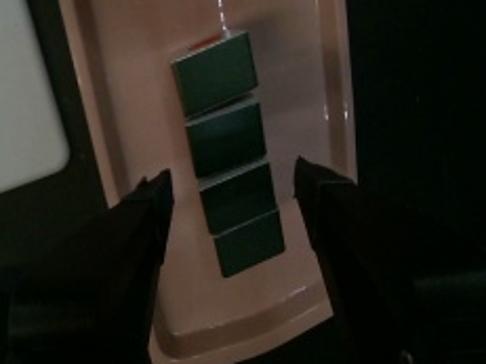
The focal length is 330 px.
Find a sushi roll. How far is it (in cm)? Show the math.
Position in the image: (227, 159)
Opposite edges: (190, 149), (261, 129)
Size in the image = sqrt((261 - 190)**2 + (149 - 129)**2) = 74 px
Actual size ~ 3.4 cm
Depth = focal length * actual size / size in the image = 330 * 3.4 / 74 = 15.2 cm
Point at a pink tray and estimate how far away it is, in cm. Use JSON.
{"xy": [117, 85], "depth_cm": 18.1}
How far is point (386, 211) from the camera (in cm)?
9.3
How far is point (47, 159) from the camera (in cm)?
18.0
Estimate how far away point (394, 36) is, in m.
0.21
